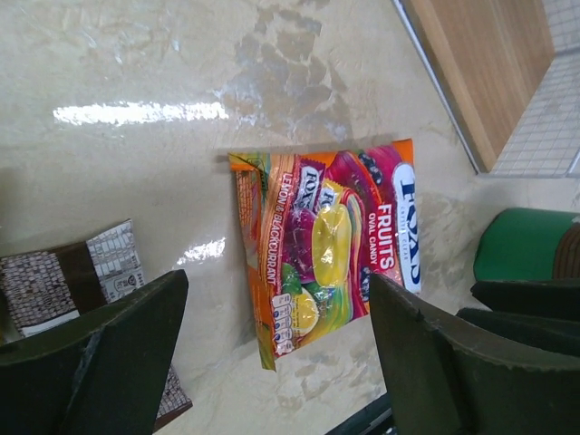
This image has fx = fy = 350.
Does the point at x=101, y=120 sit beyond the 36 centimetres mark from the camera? No.
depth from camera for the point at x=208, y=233 20.9 centimetres.
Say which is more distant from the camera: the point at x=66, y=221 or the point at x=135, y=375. The point at x=66, y=221.
